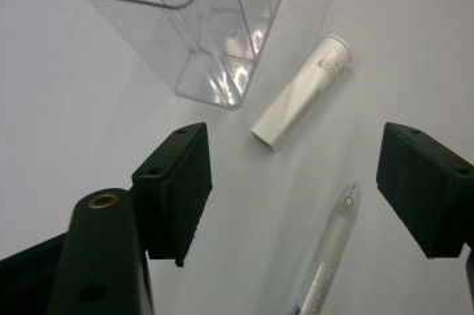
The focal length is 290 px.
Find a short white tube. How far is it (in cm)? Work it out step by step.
Pixel: (327, 61)
Edges: (264, 141), (343, 41)
Size in the image = sqrt((343 - 264)^2 + (141 - 41)^2) = 127 px
Physical size ≈ 8.8 cm
Distance = focal length * physical size / size in the image = 290 * 8.8 / 127 = 20.1 cm
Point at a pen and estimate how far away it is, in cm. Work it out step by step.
Pixel: (329, 252)
Edges: (318, 247), (340, 255)
Size in the image = sqrt((340 - 318)^2 + (255 - 247)^2) = 23 px
Physical size ≈ 1.5 cm
Distance = focal length * physical size / size in the image = 290 * 1.5 / 23 = 18.9 cm
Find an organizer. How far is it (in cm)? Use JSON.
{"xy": [196, 36], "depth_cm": 14.1}
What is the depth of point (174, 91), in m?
0.23
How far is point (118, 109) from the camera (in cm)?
23.5
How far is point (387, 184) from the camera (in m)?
0.10
